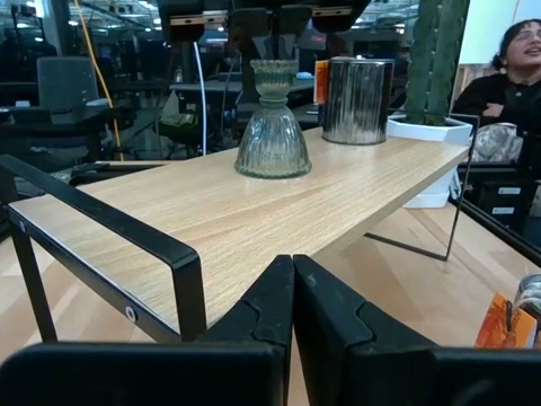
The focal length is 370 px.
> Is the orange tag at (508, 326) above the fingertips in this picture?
No.
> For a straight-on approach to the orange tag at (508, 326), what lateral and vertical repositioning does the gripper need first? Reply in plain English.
Needs 16.5 centimeters right and 10.8 centimeters down to point at the orange tag at (508, 326).
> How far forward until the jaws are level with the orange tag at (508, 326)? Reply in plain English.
That'd be 11.1 centimeters.
